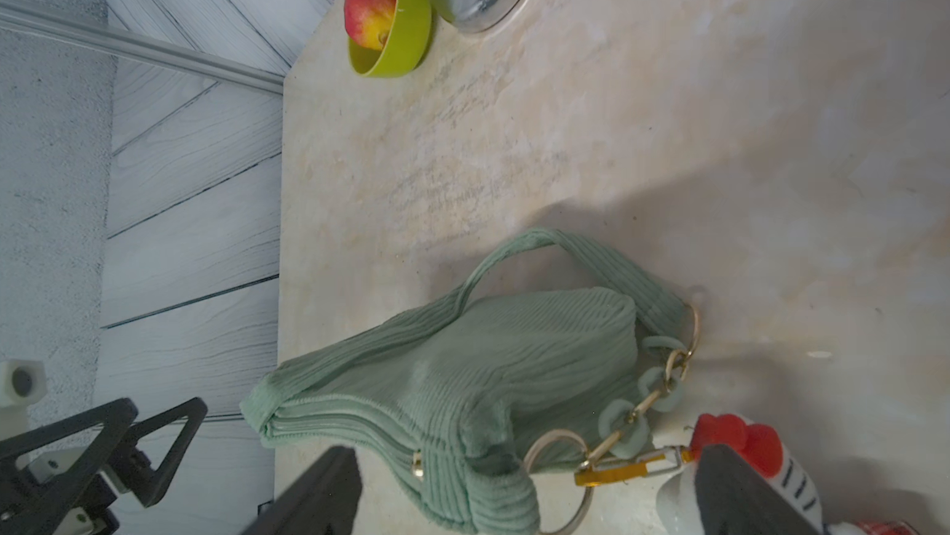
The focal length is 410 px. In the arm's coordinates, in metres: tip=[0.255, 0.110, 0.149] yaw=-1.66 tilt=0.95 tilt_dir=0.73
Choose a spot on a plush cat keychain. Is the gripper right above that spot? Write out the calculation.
Plush cat keychain: at (760, 447)
Spot straight below the gripper: (744, 360)
Error right in the image ≈ 0.016 m
Error up in the image ≈ -0.023 m
Image right, in the arm's axes = (cos(yaw), sin(yaw)) = (cos(-1.66), sin(-1.66)) = (-0.089, -0.996)
Image up, in the arm's axes = (-sin(yaw), cos(yaw)) = (0.996, -0.089)
Move = error right × image right + error up × image up = 0.016 × (-0.089, -0.996) + (-0.023) × (0.996, -0.089) = (-0.024, -0.014) m
Goal = tip + move = (0.255, 0.110) + (-0.024, -0.014) = (0.231, 0.096) m
Distance to move = √((-0.024)² + (-0.014)²) = 0.028 m
Lined up (within 0.02 m)? 0.028 ≥ 0.02, so no
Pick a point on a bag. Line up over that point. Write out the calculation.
Bag: at (444, 388)
Spot straight below the gripper: (744, 360)
Error right in the image ≈ -0.067 m
Error up in the image ≈ -0.004 m
Image right, in the arm's axes = (cos(yaw), sin(yaw)) = (cos(-1.66), sin(-1.66)) = (-0.089, -0.996)
Image up, in the arm's axes = (-sin(yaw), cos(yaw)) = (0.996, -0.089)
Move = error right × image right + error up × image up = -0.067 × (-0.089, -0.996) + (-0.004) × (0.996, -0.089) = (0.002, 0.067) m
Goal = tip + move = (0.255, 0.110) + (0.002, 0.067) = (0.257, 0.177) m
Distance to move = √(0.002² + 0.067²) = 0.067 m
Lined up already (within 0.02 m)? 0.067 ≥ 0.02, so no
